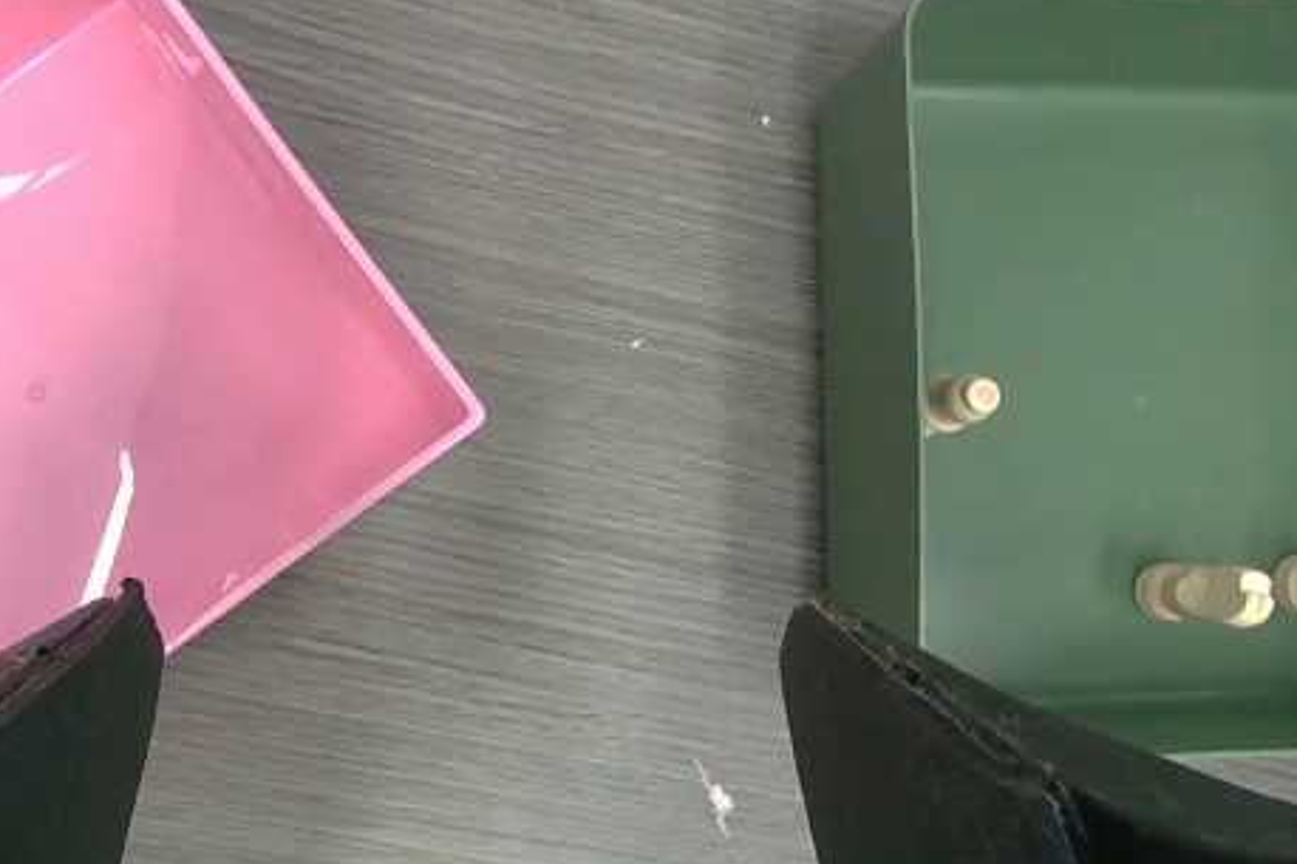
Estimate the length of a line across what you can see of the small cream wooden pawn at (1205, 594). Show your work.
Actual size ≈ 3.6 cm
Opposite edges: (1136, 592), (1272, 597)
Size in the image = √((1272 − 1136)² + (597 − 592)²) = 136 px
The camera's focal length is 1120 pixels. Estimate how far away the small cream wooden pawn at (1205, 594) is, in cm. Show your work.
Distance from the camera = focal length × actual size ÷ size in the image = 1120 × 3.6 ÷ 136 = 29.6 cm
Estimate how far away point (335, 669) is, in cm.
29.2
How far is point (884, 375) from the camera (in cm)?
26.4
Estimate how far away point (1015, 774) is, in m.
0.090
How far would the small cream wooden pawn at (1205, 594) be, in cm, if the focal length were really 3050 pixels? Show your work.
Distance from the camera = focal length × actual size ÷ size in the image = 3050 × 3.6 ÷ 136 = 80.7 cm
